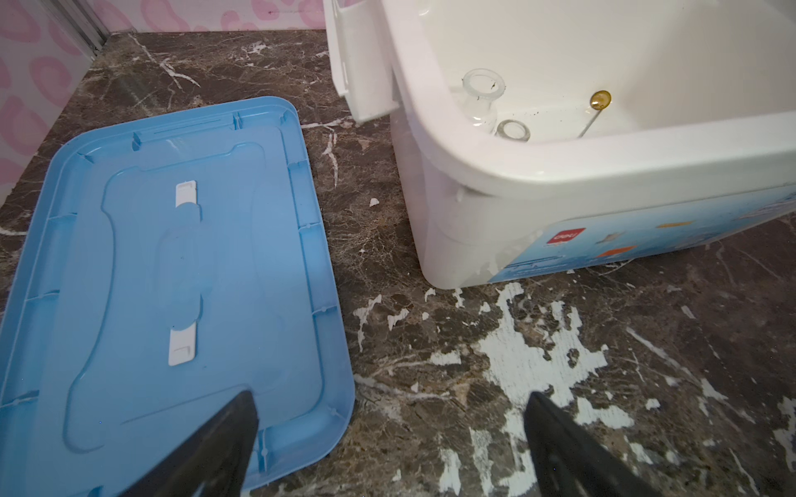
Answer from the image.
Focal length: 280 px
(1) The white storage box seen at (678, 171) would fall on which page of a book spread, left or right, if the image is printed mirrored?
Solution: left
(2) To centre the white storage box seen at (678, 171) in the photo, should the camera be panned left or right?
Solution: right
